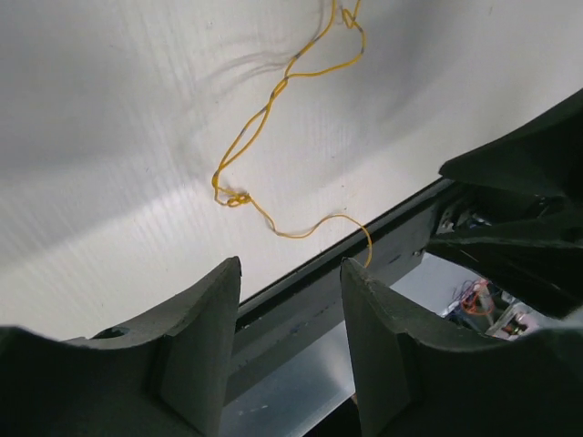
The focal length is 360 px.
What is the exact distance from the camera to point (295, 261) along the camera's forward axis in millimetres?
310

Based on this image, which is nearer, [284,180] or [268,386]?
[284,180]

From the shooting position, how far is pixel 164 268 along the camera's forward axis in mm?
219

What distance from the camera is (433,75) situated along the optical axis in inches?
10.47

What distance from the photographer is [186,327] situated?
0.078 m

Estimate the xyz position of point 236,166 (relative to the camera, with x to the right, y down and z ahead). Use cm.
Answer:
(-3.3, -3.3, 20.5)

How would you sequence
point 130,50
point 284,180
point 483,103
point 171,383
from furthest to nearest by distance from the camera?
point 483,103
point 284,180
point 130,50
point 171,383

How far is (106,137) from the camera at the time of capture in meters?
0.151

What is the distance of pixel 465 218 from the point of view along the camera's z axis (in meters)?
0.483

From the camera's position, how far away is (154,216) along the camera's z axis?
19.1 centimetres

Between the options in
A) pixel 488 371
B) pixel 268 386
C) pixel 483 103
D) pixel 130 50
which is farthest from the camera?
pixel 268 386

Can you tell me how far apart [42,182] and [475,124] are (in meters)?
0.371

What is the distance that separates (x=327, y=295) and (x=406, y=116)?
200 millimetres

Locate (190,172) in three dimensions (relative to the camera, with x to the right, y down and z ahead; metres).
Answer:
(-0.054, -0.027, 0.188)

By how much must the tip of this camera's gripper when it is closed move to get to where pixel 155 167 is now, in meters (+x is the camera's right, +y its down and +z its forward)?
(-0.066, -0.045, 0.024)

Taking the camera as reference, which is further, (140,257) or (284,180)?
(284,180)

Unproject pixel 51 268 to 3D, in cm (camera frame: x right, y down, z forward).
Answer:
(-11.8, 2.1, 17.2)

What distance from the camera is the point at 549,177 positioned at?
0.225 m

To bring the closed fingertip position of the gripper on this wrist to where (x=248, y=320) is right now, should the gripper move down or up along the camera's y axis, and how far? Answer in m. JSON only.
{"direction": "down", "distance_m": 0.070}

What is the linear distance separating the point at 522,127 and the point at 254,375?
34.2cm

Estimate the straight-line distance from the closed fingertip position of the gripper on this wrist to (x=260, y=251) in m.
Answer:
0.123

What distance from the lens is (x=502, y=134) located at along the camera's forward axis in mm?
421

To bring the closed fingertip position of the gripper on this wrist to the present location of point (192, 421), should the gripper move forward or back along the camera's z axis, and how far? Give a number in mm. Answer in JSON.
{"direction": "back", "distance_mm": 69}

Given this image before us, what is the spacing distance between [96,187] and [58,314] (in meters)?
0.082

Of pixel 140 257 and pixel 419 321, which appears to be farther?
pixel 140 257

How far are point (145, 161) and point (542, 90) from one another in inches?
17.93

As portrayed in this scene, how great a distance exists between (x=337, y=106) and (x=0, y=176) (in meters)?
0.175
